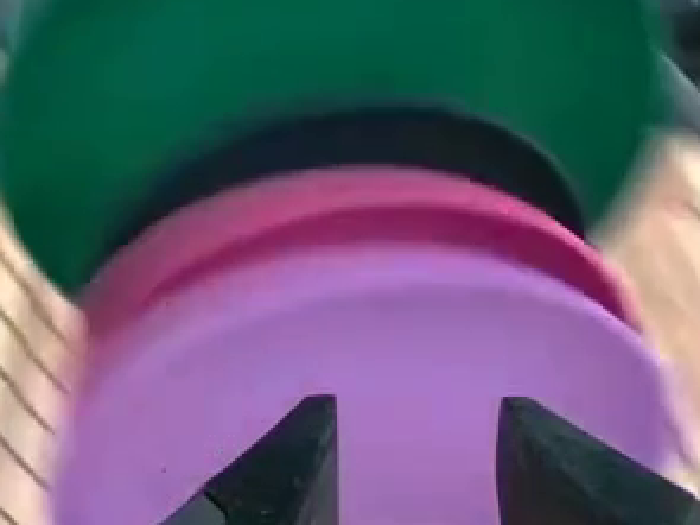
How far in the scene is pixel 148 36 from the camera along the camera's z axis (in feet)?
0.760

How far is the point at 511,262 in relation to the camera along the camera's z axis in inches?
7.79

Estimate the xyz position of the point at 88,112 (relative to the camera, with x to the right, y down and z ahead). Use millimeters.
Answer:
(-83, -47, 244)

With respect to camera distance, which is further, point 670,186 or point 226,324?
point 670,186

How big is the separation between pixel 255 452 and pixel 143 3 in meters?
0.179

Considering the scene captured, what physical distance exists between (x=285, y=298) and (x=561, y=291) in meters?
0.068

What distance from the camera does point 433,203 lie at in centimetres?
19.9

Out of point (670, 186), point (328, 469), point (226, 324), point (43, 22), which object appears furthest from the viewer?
point (670, 186)

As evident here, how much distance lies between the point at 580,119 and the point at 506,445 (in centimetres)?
20.3

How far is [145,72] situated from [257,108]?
3.6 centimetres

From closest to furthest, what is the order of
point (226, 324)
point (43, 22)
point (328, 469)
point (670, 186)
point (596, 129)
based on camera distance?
point (328, 469)
point (226, 324)
point (43, 22)
point (596, 129)
point (670, 186)

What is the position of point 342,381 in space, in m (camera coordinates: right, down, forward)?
(-0.002, 0.029, 0.186)

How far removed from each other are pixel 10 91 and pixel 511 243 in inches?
6.22

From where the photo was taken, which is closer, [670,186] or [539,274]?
[539,274]

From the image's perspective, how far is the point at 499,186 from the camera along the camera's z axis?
0.751 ft

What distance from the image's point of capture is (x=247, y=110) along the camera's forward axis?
24.7 centimetres

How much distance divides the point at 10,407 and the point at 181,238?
0.742ft

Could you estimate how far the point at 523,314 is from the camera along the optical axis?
187mm

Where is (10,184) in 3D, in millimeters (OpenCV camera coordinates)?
(-114, -26, 254)

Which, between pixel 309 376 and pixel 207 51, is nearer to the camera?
pixel 309 376

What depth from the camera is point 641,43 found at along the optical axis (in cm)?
26.1

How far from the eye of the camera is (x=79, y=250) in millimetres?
271

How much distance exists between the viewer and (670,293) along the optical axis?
1.479 ft
